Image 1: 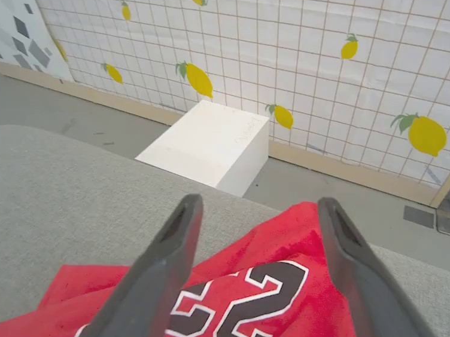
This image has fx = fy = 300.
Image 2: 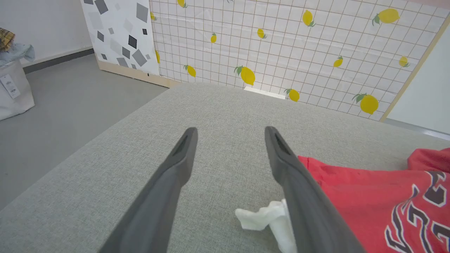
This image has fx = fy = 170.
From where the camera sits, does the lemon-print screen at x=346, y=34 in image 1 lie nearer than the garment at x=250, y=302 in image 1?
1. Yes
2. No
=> 2
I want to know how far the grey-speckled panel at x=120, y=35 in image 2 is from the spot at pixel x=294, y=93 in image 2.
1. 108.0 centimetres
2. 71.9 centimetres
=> 1
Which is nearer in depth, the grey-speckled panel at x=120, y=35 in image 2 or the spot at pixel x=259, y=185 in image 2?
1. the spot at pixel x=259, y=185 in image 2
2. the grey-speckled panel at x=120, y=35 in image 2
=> 1
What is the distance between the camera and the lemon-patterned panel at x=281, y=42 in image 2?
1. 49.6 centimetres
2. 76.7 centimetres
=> 2
